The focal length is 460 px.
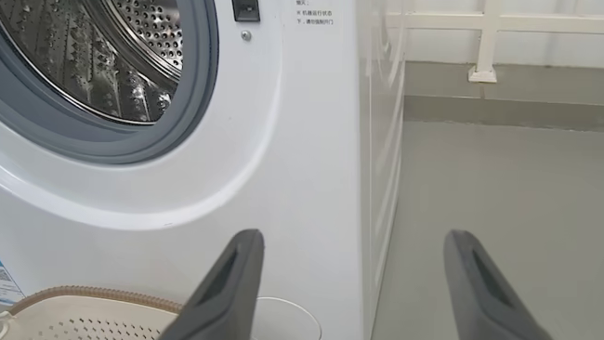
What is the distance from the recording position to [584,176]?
0.889 meters

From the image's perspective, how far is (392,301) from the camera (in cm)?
67.1

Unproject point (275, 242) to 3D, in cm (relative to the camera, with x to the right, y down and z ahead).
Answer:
(-2.8, 7.6, 48.2)

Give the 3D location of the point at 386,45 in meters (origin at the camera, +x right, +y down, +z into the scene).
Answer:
(0.089, -0.131, 0.484)

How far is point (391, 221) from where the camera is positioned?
77.3 cm

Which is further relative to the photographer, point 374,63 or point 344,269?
point 344,269

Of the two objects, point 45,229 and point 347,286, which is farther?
point 45,229

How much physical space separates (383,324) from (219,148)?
356mm

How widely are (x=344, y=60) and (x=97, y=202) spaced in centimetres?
35.6

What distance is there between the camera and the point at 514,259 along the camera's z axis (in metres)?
0.715

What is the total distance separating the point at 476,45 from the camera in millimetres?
1170

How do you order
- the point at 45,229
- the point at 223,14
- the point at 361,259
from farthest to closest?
the point at 45,229 → the point at 361,259 → the point at 223,14

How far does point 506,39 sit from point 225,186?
1.030 m

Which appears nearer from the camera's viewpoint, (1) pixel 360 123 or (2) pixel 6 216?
(1) pixel 360 123

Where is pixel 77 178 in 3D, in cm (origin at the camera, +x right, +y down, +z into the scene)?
(-25.2, 1.0, 53.7)

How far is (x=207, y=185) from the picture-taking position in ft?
1.583

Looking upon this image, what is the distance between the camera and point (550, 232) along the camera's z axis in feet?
2.499

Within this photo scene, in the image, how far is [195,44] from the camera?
1.290ft

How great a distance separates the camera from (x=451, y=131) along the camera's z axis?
109.2 cm

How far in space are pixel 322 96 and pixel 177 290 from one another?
33.6 cm

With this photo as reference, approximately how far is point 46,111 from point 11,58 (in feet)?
0.252

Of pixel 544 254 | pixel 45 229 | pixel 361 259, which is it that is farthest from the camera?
pixel 544 254

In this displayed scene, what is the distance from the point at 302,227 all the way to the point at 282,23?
200mm
